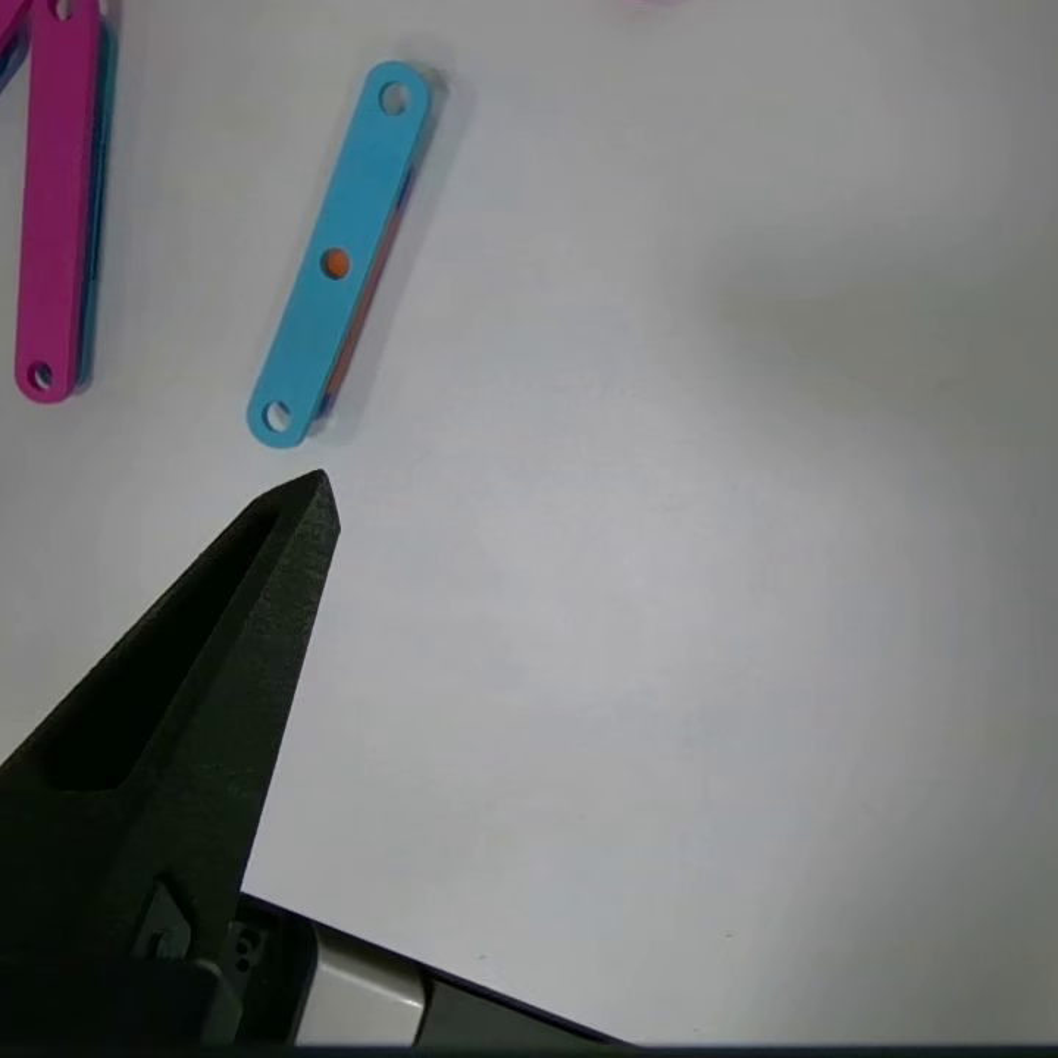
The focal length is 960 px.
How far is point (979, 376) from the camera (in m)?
0.276
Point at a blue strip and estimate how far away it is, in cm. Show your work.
Position in the image: (371, 178)
Endpoints: (275, 446), (411, 67)
Span in pixels = √((411 - 275)² + (446 - 67)²) = 403 px
Actual span ≈ 11.8 cm
Distance from the camera = focal length · actual span / span in pixels = 960 · 11.8 / 403 = 28.1 cm
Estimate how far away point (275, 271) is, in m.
0.302
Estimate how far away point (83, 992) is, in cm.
6.3
